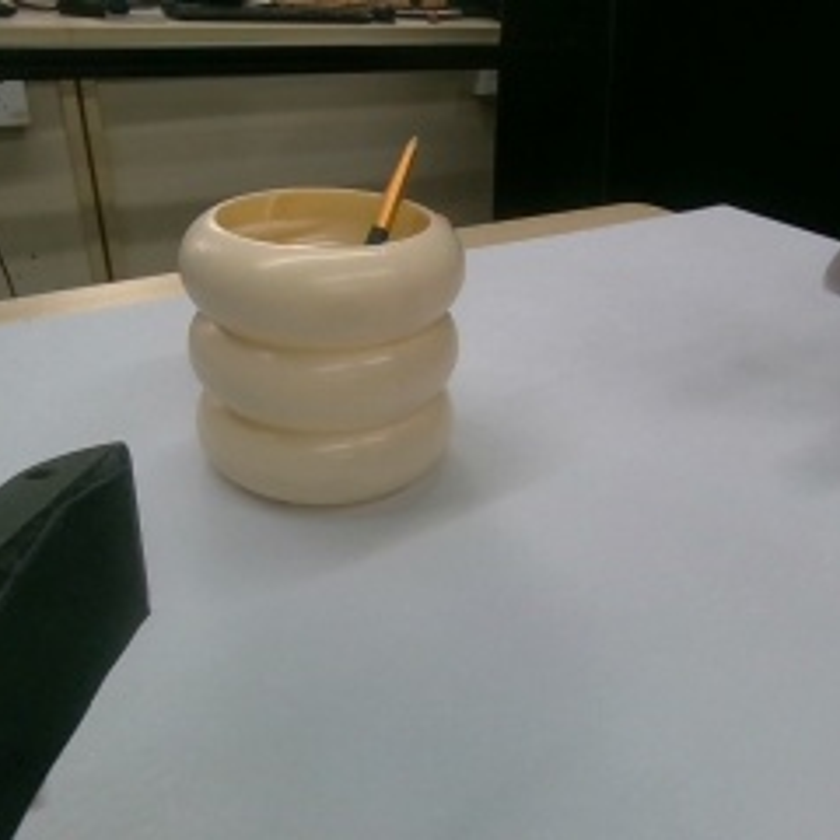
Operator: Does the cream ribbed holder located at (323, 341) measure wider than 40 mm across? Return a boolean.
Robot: True
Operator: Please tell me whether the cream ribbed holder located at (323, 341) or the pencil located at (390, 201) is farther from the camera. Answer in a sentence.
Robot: Checking the cream ribbed holder located at (323, 341) against the pencil located at (390, 201), the farther from the camera turns out to be the pencil.
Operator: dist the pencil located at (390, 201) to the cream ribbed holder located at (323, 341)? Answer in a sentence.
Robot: The pencil located at (390, 201) and the cream ribbed holder located at (323, 341) sit about 7.6 cm from each other.
